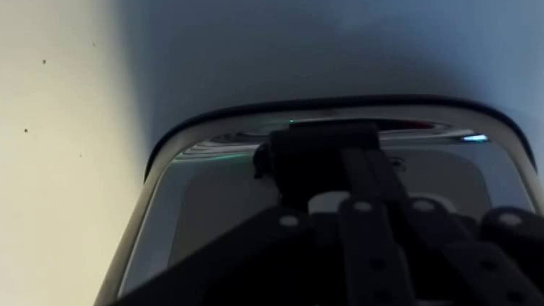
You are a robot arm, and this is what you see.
How far away does pixel (473, 119) sit from the point where this was shot? Measure in centimeters.
Answer: 21
Does pixel (361, 170) fall at a range of less than 8.2 cm from the camera? (Y/N)
Answer: N
Along the viewing direction, how far away is pixel (183, 215)? Measure in centimeters.
Answer: 19
